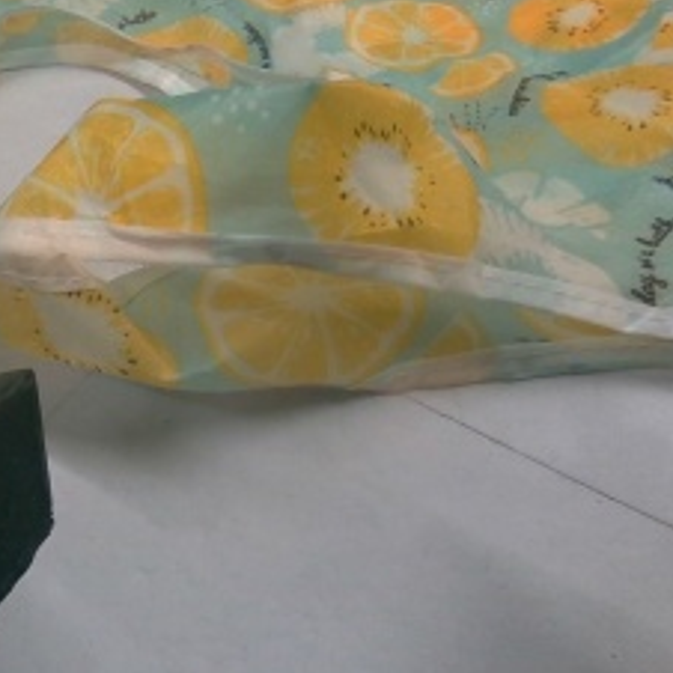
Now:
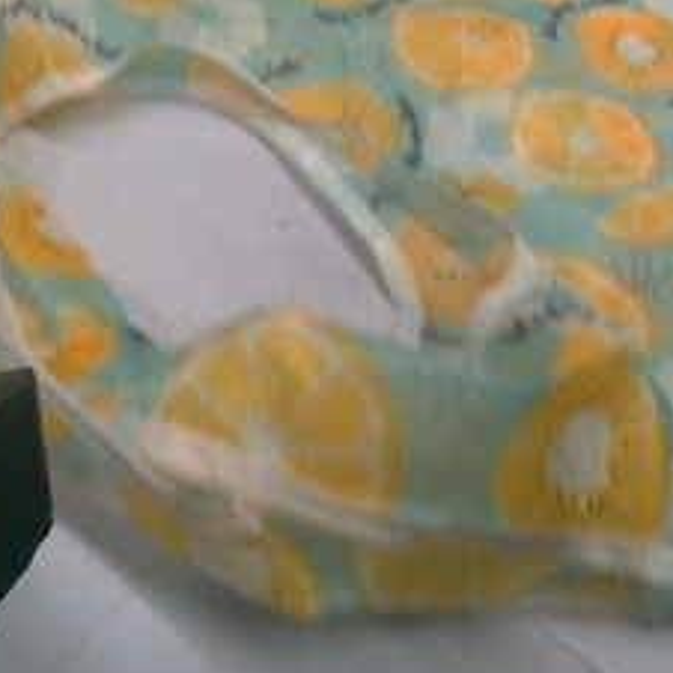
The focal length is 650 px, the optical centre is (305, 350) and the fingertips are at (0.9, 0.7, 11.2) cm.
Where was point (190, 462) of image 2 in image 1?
[30, 240]
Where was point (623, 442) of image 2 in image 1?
[428, 179]
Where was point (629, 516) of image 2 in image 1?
[442, 234]
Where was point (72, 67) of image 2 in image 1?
out of view
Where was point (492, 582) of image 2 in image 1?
[348, 347]
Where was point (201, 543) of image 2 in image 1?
[50, 314]
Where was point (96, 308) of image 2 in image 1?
out of view
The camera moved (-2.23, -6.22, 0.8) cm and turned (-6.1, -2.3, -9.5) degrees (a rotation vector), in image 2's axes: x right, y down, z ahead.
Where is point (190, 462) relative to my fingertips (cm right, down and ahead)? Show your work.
In image 1: (30, 240)
Lens distortion: small
With the camera's turn undone = (30, 240) rotated by (6.1, 2.3, 9.5) degrees = (81, 127)
Disparity in y = 127 - 462 = -335 px
Pixels from centre = 127 - 350 = -223 px
Depth = (focal length * move down - pixels from centre * move ahead) / disparity = (650 * (-6.22) - (-223) * 0.8) / (-335) = (-4043 - (-178.4)) / (-335) = -3864.6 / (-335) = 11.5 cm
Right of the camera = (x - centre x) * depth / focal length = (190 - 305) * 11.5 / 650 = -2.0 cm
Down from the camera = (y - centre y) * depth / focal length = (462 - 350) * 11.5 / 650 = 2.0 cm
Offset = (right, down, depth) - fingertips = (-2.0, 2.0, 11.5) - (0.9, 0.7, 11.2) = (-2.9, 1.3, 0.3) cm
Would the fingertips close on that exact spot? maybe
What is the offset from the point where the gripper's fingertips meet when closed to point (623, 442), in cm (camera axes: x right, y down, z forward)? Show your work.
In image 1: (428, 179)
Lens distortion: small
With the camera's turn undone = (428, 179) rotated by (6.1, 2.3, 9.5) degrees = (493, 127)
Disparity in y = 127 - 442 = -315 px
Pixels from centre = 127 - 350 = -223 px
Depth = (focal length * move down - pixels from centre * move ahead) / disparity = (650 * (-6.22) - (-223) * 0.8) / (-315) = (-4043 - (-178.4)) / (-315) = -3864.6 / (-315) = 12.3 cm
Right of the camera = (x - centre x) * depth / focal length = (623 - 305) * 12.3 / 650 = 6.0 cm
Down from the camera = (y - centre y) * depth / focal length = (442 - 350) * 12.3 / 650 = 1.7 cm
Offset = (right, down, depth) - fingertips = (6.0, 1.7, 12.3) - (0.9, 0.7, 11.2) = (5.1, 1.0, 1.1) cm
Would the fingertips close on that exact spot? no
